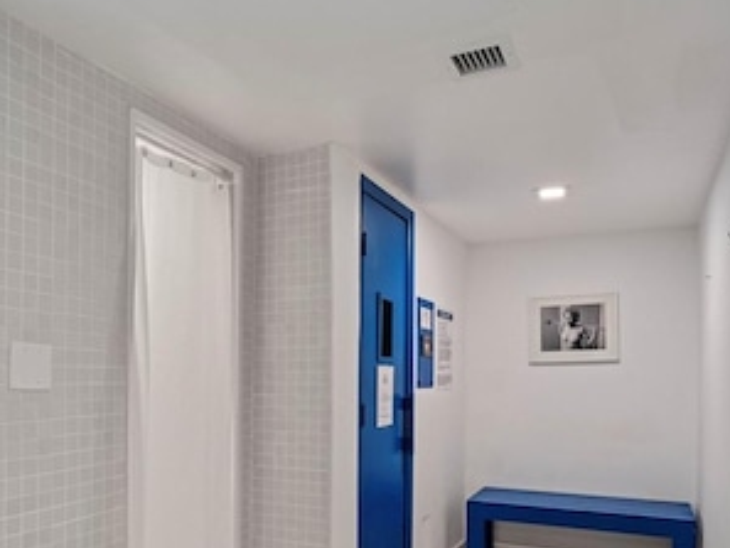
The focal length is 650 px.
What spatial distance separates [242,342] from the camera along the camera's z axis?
2.78 meters

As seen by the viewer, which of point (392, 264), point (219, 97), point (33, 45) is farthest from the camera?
point (392, 264)

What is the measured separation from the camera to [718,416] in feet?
9.65

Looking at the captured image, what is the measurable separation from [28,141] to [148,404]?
1007 millimetres

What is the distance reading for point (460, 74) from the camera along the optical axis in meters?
2.21

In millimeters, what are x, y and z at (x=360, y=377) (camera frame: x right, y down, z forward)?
(-32, 493, 2962)

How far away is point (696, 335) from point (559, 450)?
1127 mm

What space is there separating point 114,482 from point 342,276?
1.31 m

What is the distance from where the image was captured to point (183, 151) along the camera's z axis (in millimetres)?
2506

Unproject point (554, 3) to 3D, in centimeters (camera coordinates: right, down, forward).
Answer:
(48, -68, 183)

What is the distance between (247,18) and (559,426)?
140 inches

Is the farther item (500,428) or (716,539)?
(500,428)

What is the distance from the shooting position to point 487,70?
219 centimetres

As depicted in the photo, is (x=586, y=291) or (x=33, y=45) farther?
(x=586, y=291)

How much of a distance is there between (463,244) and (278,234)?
2.21 m

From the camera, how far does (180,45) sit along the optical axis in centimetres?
200

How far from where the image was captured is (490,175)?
3.28m

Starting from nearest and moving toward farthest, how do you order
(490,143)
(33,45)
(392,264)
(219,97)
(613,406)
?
(33,45)
(219,97)
(490,143)
(392,264)
(613,406)

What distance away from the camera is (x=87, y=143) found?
80.7 inches

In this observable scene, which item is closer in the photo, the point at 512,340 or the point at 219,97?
the point at 219,97

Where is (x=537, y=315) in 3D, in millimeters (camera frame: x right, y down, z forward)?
(1184, 326, 4639)

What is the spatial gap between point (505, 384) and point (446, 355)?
63cm

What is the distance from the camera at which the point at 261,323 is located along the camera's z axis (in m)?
2.82
